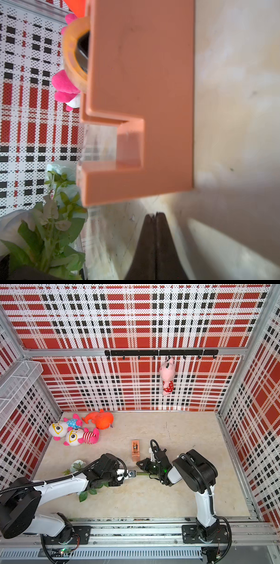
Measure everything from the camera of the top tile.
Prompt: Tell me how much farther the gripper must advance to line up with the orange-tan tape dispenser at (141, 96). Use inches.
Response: 0.4 inches

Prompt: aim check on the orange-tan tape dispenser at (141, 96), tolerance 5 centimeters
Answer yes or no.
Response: no

